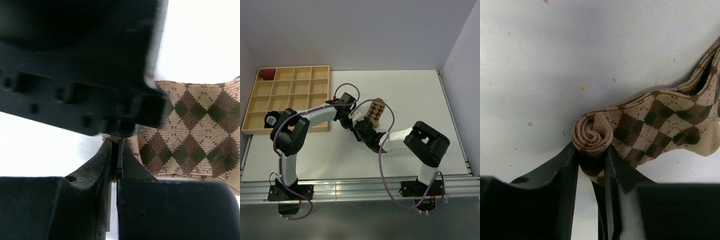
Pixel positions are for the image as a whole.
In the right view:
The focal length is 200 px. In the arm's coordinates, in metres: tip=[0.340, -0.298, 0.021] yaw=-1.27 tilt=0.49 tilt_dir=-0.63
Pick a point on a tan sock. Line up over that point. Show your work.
Tan sock: pixel (665, 110)
Going straight down, the gripper lands at: (591, 144)
Gap right in the image ≈ 0.064 m
Gap up in the image ≈ 0.017 m
Image right, in the arm's axes = (cos(yaw), sin(yaw)) = (cos(-1.27), sin(-1.27)) = (0.296, -0.955)
Image up, in the arm's axes = (-sin(yaw), cos(yaw)) = (0.955, 0.296)
Move = gap right × image right + gap up × image up = 0.064 × (0.296, -0.955) + 0.017 × (0.955, 0.296) = (0.035, -0.056) m
New position = tip + move = (0.340, -0.298) + (0.035, -0.056) = (0.375, -0.354) m
Distance to move = √(0.035² + (-0.056)²) = 0.066 m
Already lined up (within 0.02 m)? 0.066 ≥ 0.02, so no
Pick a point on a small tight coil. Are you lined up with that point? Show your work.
Small tight coil: pixel (592, 134)
Going straight down, the gripper lands at: (591, 144)
Gap right in the image ≈ -0.002 m
Gap up in the image ≈ 0.017 m
Image right, in the arm's axes = (cos(yaw), sin(yaw)) = (cos(-1.27), sin(-1.27)) = (0.296, -0.955)
Image up, in the arm's axes = (-sin(yaw), cos(yaw)) = (0.955, 0.296)
Move = gap right × image right + gap up × image up = -0.002 × (0.296, -0.955) + 0.017 × (0.955, 0.296) = (0.016, 0.007) m
New position = tip + move = (0.340, -0.298) + (0.016, 0.007) = (0.356, -0.291) m
Distance to move = √(0.016² + 0.007²) = 0.017 m
Lined up (within 0.02 m)? 0.017 < 0.02, so yes
